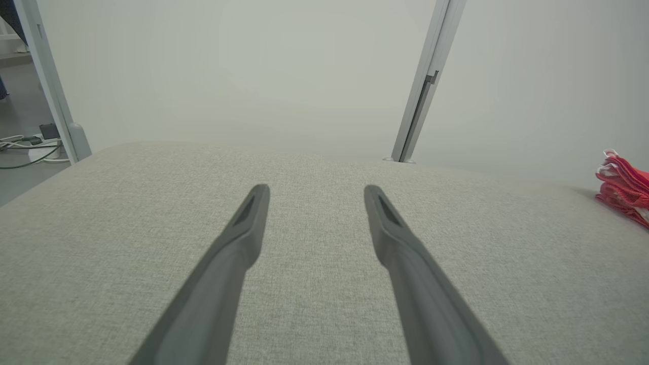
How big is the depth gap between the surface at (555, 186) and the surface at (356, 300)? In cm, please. 25.6 centimeters
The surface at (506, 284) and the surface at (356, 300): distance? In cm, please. 15.1 centimeters
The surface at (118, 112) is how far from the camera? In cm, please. 72.7 centimeters
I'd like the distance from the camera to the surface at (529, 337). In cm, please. 19.1 centimeters
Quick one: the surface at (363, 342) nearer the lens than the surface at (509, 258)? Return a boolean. true
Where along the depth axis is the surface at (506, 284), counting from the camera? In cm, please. 23.1 centimeters
